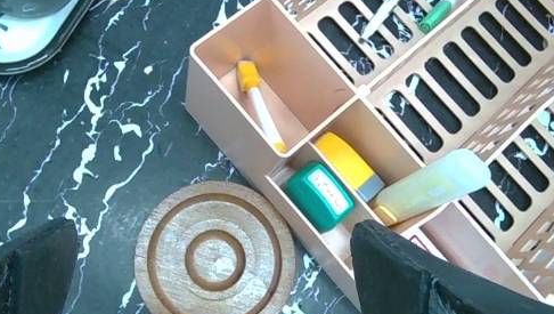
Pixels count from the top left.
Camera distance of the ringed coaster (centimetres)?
approx. 33.3 cm
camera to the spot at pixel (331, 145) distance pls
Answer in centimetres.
approx. 31.9 cm
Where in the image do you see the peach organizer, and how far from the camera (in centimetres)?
(437, 64), 41.9 cm
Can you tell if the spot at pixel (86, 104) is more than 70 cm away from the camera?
no
